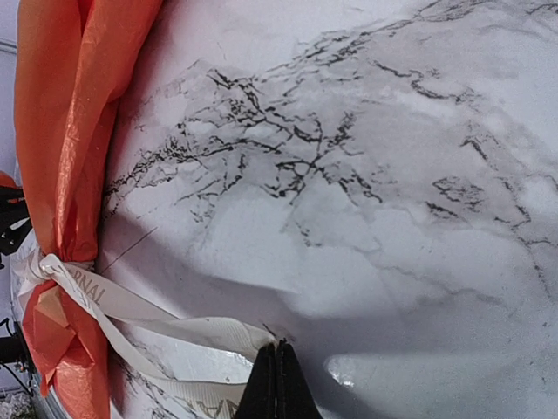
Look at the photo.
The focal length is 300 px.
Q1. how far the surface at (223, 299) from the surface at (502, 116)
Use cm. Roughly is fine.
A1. approximately 11 cm

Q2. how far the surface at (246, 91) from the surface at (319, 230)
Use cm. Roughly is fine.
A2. approximately 6 cm

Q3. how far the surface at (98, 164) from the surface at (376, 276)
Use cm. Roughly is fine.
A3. approximately 17 cm

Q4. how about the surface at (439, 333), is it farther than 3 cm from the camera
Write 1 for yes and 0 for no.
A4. 1

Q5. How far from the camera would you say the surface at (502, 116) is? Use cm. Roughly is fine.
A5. approximately 6 cm

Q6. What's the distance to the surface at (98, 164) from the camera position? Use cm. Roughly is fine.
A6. approximately 16 cm

